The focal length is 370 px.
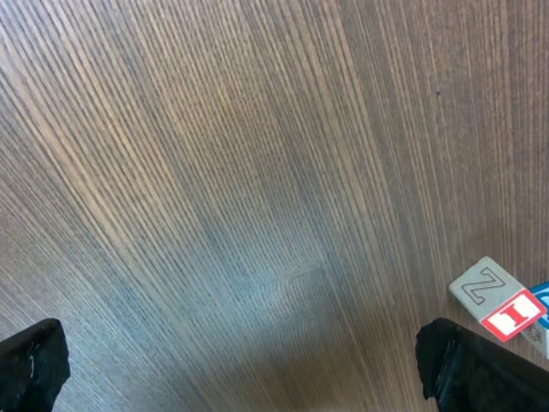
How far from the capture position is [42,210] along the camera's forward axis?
165mm

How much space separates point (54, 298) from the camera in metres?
0.188

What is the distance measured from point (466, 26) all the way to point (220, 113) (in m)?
0.112

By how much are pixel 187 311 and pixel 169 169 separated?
87 millimetres

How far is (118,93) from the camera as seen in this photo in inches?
5.86

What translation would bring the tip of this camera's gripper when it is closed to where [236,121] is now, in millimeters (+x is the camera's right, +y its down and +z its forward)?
(-10, -71, 69)

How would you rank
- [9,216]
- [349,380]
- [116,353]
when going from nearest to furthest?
[9,216]
[116,353]
[349,380]

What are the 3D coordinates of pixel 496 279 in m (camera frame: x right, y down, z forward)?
(0.126, 0.042, 0.218)

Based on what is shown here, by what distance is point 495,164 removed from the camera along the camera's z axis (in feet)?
0.655

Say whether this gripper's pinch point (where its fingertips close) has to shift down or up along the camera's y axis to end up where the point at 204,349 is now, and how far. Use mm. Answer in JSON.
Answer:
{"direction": "down", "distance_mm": 54}

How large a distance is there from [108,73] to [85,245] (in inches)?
3.32

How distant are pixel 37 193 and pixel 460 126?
0.202 m

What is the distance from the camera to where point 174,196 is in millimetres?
175

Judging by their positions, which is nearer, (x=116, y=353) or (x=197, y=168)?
(x=197, y=168)

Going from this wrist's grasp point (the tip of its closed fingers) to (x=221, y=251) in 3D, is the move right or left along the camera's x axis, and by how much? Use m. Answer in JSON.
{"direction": "left", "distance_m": 0.021}

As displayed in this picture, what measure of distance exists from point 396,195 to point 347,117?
0.172 ft

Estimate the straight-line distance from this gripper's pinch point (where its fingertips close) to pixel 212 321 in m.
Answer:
0.128

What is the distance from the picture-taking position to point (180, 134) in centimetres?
16.2

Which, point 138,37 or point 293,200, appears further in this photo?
point 293,200

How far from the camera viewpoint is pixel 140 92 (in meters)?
0.150

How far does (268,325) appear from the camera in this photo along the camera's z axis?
22.5 centimetres

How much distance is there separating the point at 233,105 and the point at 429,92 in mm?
90

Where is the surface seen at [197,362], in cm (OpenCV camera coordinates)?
(-4.8, 9.8, 22.9)

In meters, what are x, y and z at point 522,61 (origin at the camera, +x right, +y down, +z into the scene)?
(0.113, -0.066, 0.176)

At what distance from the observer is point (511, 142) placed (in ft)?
0.641

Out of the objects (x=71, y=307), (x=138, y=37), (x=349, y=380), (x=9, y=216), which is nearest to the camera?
(x=138, y=37)

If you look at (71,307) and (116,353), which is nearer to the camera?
(71,307)
